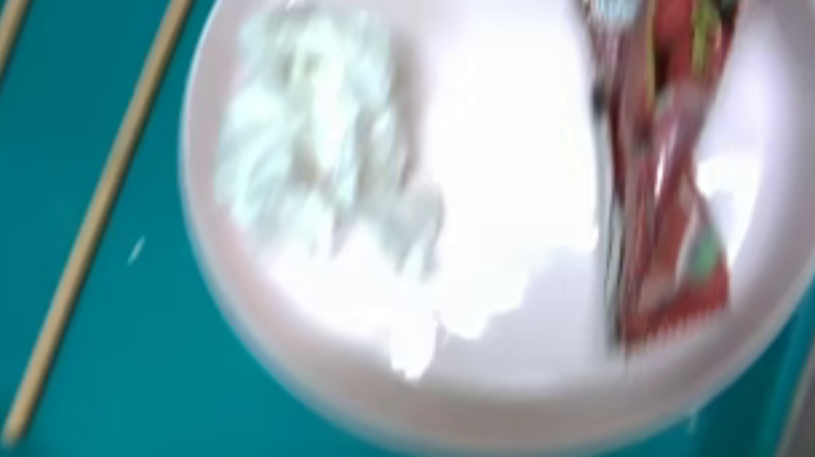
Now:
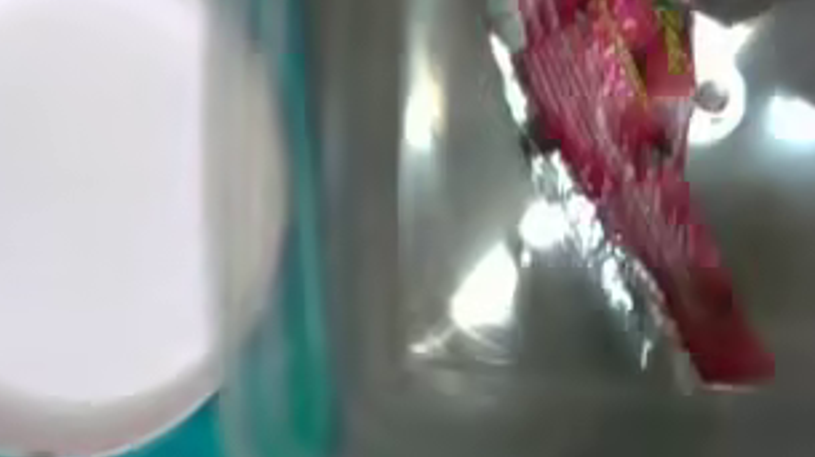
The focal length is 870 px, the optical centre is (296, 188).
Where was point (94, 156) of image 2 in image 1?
[548, 106]
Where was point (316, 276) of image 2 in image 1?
[801, 344]
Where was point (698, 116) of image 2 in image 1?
out of view
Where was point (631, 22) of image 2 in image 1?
out of view
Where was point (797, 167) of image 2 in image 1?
out of view
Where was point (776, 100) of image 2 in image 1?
out of view
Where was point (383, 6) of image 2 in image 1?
out of view
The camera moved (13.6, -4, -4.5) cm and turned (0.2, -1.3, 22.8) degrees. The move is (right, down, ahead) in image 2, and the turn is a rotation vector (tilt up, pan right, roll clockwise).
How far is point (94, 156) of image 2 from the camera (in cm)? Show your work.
Same point in image 1: (548, 106)
Lens distortion: small
Corrected for the turn = (548, 106) rotated by (-0.2, 1.3, -22.8) degrees = (518, 13)
Shift in x = 518 − 94 = 424 px
Pixels from centre = 518 − 296 = 222 px
Depth = (focal length × move right − pixels from centre × move ahead) / shift = (870 × 13.6 − 222 × (-4.5)) / 424 = (11832 − (-999)) / 424 = 12831 / 424 = 30.3 cm
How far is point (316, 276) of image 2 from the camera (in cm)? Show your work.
Same point in image 1: (801, 344)
Lens distortion: small
Corrected for the turn = (801, 344) rotated by (-0.2, 1.3, -22.8) degrees = (849, 134)
Shift in x = 849 − 316 = 533 px
Pixels from centre = 849 − 296 = 553 px
Depth = (focal length × move right − pixels from centre × move ahead) / shift = (870 × 13.6 − 553 × (-4.5)) / 533 = (11832 − (-2488.5)) / 533 = 14320.5 / 533 = 26.9 cm
